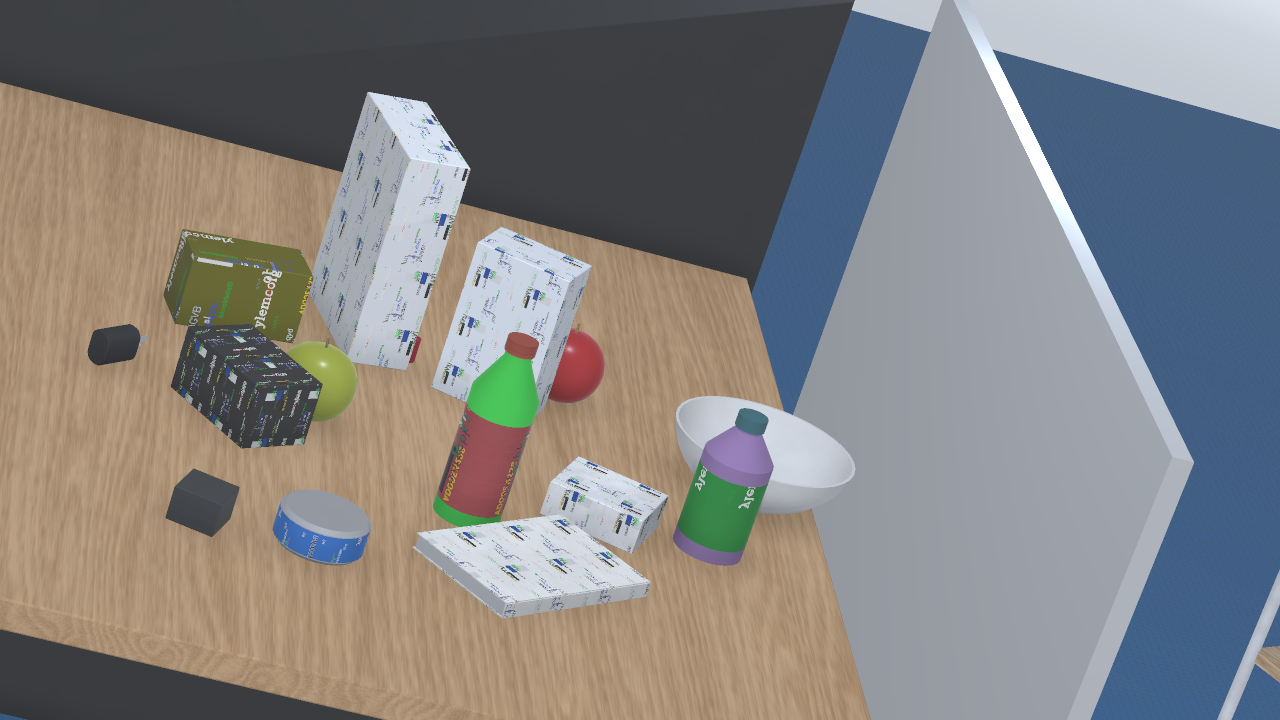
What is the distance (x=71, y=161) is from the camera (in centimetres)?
432.6

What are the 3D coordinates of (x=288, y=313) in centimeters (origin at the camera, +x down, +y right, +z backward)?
(-4.6, -35.1, -405.0)

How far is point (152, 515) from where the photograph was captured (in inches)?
142.50

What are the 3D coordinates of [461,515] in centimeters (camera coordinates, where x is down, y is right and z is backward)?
(14.5, -16.7, -379.3)

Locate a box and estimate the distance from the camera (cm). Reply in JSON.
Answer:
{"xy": [387, 230], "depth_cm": 401.4}

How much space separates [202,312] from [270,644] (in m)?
0.639

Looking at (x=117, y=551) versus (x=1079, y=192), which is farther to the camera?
(x=1079, y=192)

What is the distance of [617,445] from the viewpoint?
4089 millimetres

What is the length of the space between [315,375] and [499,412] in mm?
215

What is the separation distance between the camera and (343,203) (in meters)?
4.140

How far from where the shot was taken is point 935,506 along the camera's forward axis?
407.2 cm

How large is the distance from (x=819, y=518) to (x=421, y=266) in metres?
0.676

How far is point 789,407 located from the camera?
6.441 m

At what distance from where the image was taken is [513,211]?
458.6 centimetres

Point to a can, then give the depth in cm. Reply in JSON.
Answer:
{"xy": [321, 527], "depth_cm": 362.2}

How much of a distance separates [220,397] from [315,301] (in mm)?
369

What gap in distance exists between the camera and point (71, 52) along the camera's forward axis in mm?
4465

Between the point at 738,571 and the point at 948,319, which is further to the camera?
the point at 948,319

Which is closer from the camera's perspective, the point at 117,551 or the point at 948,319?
the point at 117,551
